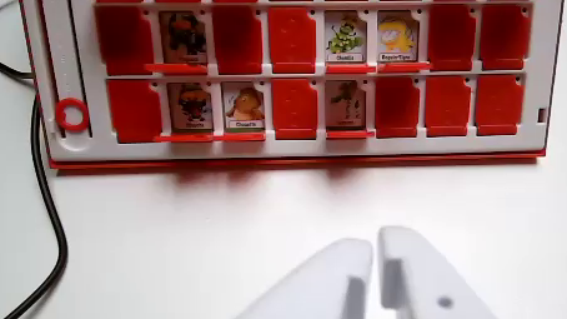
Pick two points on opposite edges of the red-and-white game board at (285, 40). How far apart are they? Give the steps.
Real size ≈ 30.6 cm
Edge pixels: (30, 40), (557, 40)
Size in pixels = 557 - 30 = 527 px
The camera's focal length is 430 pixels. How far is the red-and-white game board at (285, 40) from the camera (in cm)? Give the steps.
Depth = focal length * real size / size in pixels = 430 * 30.6 / 527 = 25.0 cm
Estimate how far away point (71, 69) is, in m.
0.250
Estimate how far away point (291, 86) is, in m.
0.260
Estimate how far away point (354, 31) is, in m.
0.257
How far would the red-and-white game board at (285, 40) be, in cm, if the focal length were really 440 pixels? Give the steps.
Depth = focal length * real size / size in pixels = 440 * 30.6 / 527 = 25.5 cm
